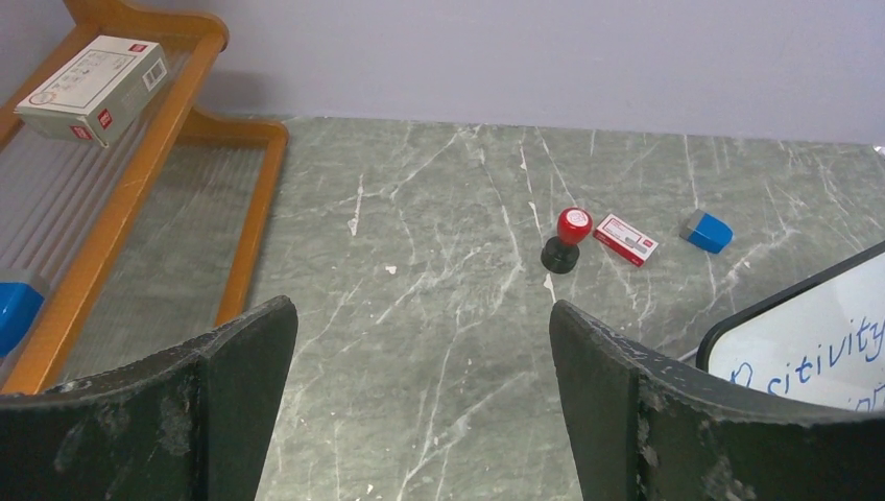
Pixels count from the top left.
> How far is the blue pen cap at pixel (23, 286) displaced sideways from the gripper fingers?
left 9.6 in
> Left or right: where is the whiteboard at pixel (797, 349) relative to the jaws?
right
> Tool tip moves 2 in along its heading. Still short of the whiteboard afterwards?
yes
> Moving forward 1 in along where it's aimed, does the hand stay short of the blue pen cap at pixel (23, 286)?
yes
